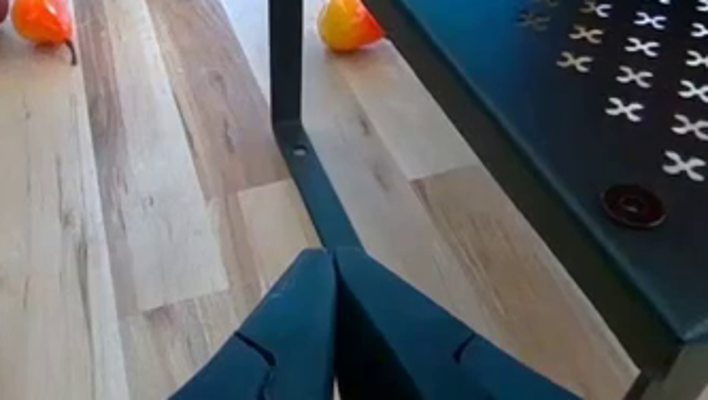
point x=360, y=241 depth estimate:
0.285 metres
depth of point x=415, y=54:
0.158 metres
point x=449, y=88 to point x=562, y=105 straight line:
0.023 metres
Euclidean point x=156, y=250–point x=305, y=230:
0.062 metres
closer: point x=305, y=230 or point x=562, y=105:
point x=562, y=105
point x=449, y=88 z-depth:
0.146 metres
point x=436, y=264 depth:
0.280 metres
